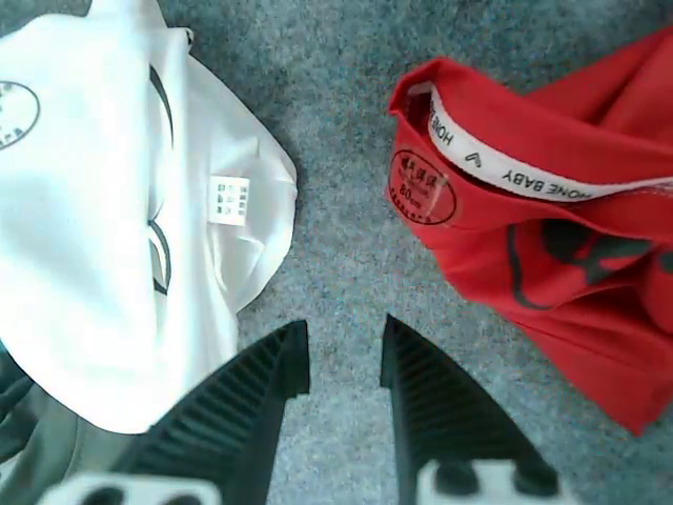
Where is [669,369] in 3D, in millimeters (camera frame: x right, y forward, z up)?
(139, 198, -48)

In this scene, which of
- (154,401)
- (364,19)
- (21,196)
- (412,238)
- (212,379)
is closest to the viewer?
(212,379)

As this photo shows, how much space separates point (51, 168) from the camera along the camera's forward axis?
132mm

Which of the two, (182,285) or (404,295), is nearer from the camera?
(182,285)

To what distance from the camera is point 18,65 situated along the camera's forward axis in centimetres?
13.4

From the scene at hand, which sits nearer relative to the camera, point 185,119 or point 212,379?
point 212,379

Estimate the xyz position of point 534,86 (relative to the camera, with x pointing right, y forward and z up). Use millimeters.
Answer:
(74, 178, 62)

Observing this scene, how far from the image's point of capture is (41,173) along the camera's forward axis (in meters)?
0.132

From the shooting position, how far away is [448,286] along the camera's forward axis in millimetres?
201

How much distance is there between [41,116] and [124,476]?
0.104 metres

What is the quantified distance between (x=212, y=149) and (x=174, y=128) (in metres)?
0.012

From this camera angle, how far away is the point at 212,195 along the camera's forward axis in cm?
13.3

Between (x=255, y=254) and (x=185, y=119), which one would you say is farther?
(x=255, y=254)

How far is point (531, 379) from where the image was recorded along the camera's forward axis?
21.1 centimetres

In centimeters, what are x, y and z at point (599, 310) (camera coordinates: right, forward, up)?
(10.4, 18.7, -2.2)

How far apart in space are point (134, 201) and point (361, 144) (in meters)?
0.089

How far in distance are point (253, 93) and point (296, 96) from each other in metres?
0.016

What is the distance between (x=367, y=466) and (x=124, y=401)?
122 millimetres

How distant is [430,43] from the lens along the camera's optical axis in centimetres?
17.5

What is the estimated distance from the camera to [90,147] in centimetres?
13.3

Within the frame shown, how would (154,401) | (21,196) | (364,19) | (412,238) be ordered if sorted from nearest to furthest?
(21,196), (154,401), (364,19), (412,238)

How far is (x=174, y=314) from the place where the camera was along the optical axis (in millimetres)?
142

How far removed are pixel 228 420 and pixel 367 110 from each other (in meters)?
0.130
